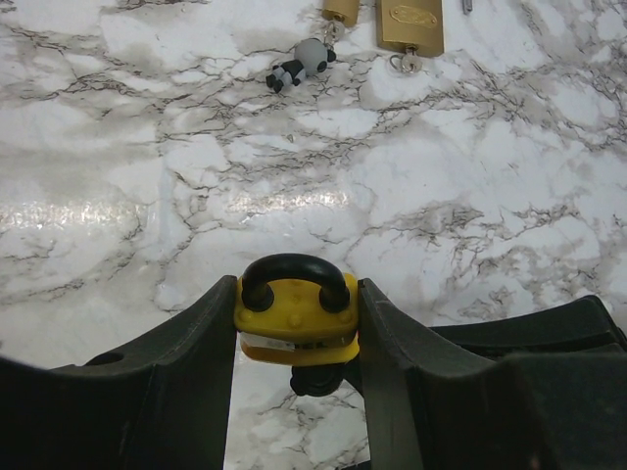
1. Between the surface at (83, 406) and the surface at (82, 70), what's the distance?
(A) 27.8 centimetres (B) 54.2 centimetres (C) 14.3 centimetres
(A) 27.8 centimetres
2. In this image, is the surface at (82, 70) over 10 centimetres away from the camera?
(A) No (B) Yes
(B) Yes
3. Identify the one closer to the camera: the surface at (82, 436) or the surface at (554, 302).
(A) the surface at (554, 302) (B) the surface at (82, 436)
(B) the surface at (82, 436)
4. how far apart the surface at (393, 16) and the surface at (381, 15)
1.0 centimetres
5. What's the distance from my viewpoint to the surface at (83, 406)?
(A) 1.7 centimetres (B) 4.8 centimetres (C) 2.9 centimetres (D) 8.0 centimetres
(B) 4.8 centimetres
